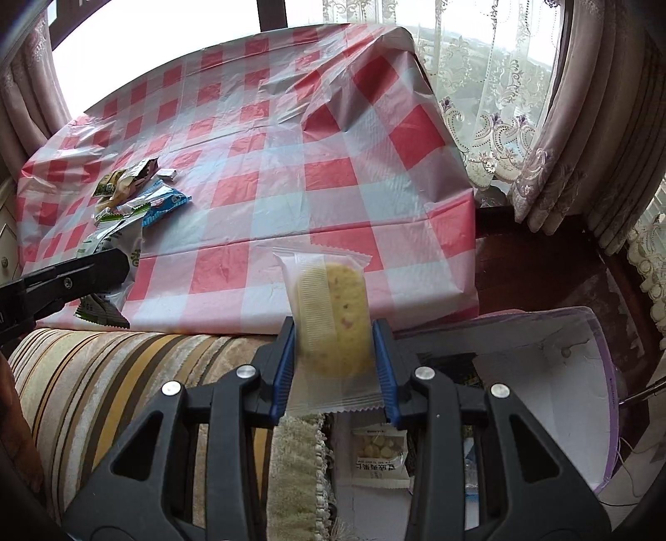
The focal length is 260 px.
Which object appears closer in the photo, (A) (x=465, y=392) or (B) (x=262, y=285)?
(A) (x=465, y=392)

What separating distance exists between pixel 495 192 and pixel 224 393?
128.2 centimetres

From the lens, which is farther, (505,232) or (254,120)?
(505,232)

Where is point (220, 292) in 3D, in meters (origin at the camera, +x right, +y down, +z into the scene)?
(-0.097, 0.028, 0.198)

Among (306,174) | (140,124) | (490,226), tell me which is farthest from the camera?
(490,226)

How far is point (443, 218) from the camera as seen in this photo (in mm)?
224

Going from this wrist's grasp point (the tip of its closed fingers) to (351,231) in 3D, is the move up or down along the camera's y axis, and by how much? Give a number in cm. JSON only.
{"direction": "up", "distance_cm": 6.2}

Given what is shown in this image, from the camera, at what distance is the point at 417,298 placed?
0.618 feet

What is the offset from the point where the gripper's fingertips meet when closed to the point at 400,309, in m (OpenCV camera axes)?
(0.047, 0.001, 0.057)

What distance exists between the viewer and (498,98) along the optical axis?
65.4 cm

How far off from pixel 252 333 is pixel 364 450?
182 mm

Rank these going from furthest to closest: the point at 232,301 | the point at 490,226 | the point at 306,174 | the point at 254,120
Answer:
the point at 490,226, the point at 254,120, the point at 306,174, the point at 232,301

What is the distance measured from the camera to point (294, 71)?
39.9 centimetres

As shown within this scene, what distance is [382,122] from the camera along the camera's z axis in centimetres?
27.8

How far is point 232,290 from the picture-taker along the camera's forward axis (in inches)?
7.81

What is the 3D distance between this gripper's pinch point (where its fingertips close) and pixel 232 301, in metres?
0.104

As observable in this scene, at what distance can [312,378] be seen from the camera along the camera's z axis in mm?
107

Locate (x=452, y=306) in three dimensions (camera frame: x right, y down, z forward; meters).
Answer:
(0.095, 0.038, 0.193)

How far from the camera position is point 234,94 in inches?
16.45

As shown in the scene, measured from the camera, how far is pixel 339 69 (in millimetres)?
302

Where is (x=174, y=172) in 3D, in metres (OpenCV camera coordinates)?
(-0.237, -0.128, 0.307)

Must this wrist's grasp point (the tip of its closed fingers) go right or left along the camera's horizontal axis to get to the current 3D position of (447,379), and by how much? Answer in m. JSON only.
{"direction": "right", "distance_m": 0.036}

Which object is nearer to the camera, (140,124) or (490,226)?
(140,124)

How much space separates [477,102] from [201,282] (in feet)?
3.236

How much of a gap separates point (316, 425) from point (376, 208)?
19.7 cm

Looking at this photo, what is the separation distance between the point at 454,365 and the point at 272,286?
9.19 inches

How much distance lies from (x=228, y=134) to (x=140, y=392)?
1.316 ft
